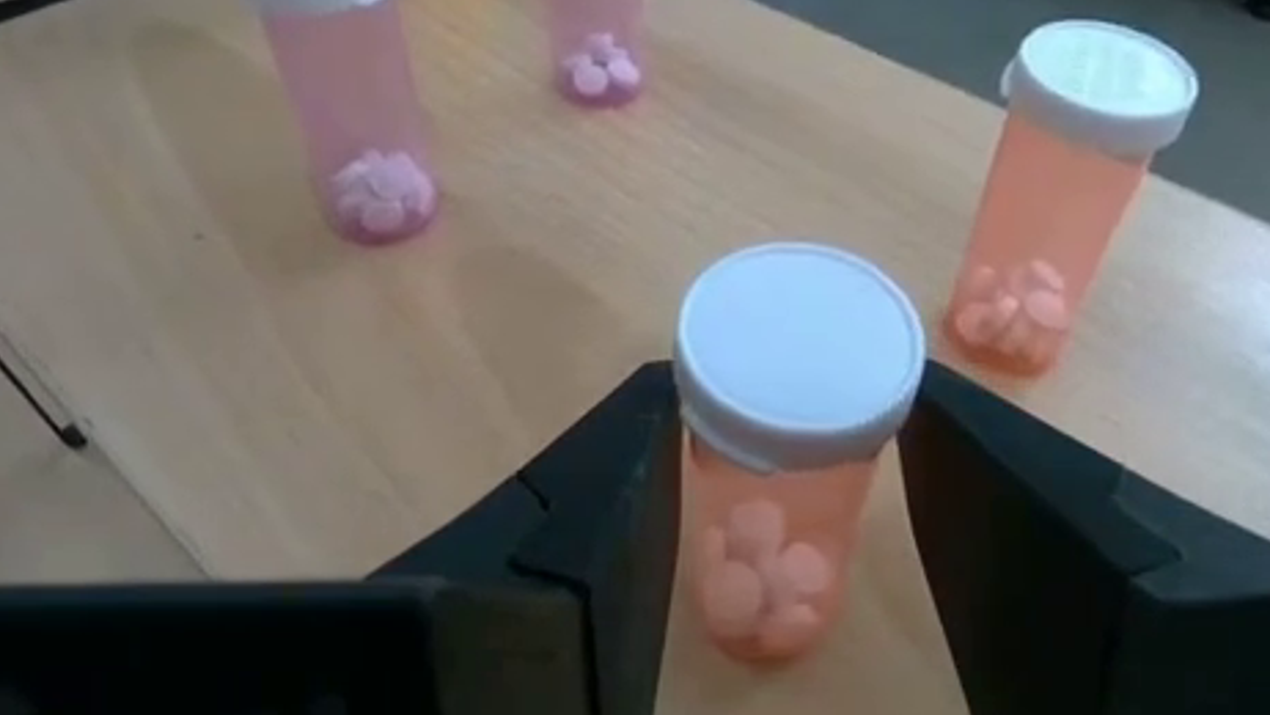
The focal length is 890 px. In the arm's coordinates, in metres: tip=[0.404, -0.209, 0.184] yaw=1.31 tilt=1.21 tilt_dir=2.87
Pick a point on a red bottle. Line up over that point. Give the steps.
Red bottle: pixel (782, 446)
Going straight down, the gripper lands at: (803, 391)
Gap right in the image ≈ -0.004 m
Gap up in the image ≈ -0.017 m
Image right, in the arm's axes = (cos(yaw), sin(yaw)) = (cos(1.31), sin(1.31)) = (0.258, 0.966)
Image up, in the arm's axes = (-sin(yaw), cos(yaw)) = (-0.966, 0.258)
Move = gap right × image right + gap up × image up = -0.004 × (0.258, 0.966) + (-0.017) × (-0.966, 0.258) = (0.015, -0.008) m
Target = tip + move = (0.404, -0.209) + (0.015, -0.008) = (0.419, -0.217) m
Length of the move = √(0.015² + (-0.008)²) = 0.017 m
Lined up before moving (within 0.02 m)? 0.017 < 0.02, so yes
